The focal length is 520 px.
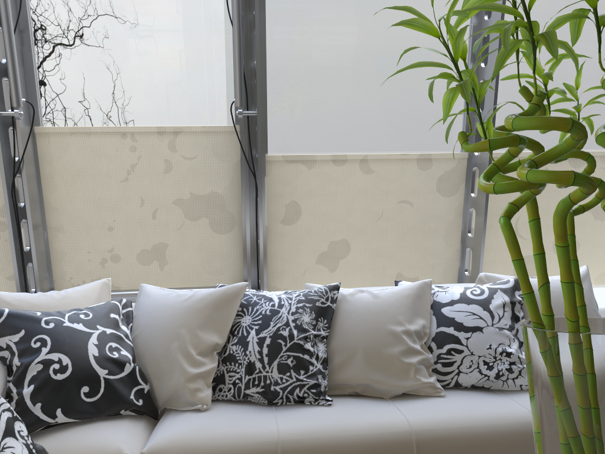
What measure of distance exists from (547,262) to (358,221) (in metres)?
1.53

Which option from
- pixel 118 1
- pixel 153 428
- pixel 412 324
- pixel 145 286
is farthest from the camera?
pixel 118 1

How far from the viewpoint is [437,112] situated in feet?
12.1

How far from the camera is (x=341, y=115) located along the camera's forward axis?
3612 millimetres

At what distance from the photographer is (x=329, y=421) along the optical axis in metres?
1.84

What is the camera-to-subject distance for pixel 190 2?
3.33m

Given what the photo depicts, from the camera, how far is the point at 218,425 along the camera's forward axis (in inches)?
71.5

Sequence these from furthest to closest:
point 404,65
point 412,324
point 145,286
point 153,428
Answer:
1. point 404,65
2. point 145,286
3. point 412,324
4. point 153,428

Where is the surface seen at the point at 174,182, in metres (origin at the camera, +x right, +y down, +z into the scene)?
(-0.86, -0.30, 3.52)

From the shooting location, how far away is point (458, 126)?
147 inches

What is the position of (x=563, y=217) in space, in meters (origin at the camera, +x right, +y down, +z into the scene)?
(0.39, -0.01, 0.79)

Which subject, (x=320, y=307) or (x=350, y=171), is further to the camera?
(x=350, y=171)

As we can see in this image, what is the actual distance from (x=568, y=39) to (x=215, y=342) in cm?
325

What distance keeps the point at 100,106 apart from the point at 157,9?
2.37ft

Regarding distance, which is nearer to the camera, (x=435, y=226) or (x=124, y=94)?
(x=124, y=94)

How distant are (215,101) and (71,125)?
95 cm

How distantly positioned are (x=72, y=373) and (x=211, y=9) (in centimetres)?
244

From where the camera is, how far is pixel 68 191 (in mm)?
3450

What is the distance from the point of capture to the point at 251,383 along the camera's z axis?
6.74 feet

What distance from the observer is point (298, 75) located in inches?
138

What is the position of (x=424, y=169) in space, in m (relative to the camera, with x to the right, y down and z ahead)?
(0.86, -0.41, 3.71)

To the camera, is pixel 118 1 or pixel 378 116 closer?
pixel 118 1

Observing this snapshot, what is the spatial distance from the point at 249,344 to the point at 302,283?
1.71 metres
